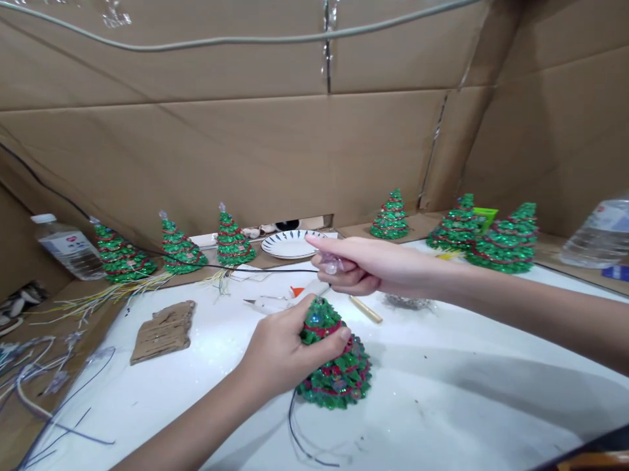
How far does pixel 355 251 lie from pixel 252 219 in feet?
1.59

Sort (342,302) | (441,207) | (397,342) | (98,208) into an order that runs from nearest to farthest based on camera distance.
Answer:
(397,342) → (342,302) → (98,208) → (441,207)

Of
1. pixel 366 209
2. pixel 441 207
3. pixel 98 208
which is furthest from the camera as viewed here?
pixel 441 207

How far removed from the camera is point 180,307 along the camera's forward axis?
14.06 inches

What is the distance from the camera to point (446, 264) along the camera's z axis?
0.532 ft

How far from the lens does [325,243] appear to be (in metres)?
0.17

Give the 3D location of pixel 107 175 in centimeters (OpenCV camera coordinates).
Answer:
(-45.9, -17.7, 41.6)

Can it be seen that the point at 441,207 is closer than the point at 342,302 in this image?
No

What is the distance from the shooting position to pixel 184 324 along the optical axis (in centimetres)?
31.9

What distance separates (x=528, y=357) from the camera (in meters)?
0.27

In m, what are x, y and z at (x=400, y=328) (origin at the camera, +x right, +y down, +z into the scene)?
(0.125, 0.183, 0.315)

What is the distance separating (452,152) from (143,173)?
2.744ft

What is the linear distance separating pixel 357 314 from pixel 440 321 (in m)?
0.12

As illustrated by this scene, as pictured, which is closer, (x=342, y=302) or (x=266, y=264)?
(x=342, y=302)

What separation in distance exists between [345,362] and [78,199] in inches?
26.53

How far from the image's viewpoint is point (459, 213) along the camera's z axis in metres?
0.49

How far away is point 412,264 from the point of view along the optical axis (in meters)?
0.16

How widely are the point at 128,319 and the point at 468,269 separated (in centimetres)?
51.5

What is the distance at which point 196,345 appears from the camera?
28.5 cm

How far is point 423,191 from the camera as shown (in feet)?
2.35

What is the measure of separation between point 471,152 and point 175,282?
0.93 metres

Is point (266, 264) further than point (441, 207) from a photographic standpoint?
No

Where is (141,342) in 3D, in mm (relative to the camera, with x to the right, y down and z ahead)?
(-270, 223, 288)
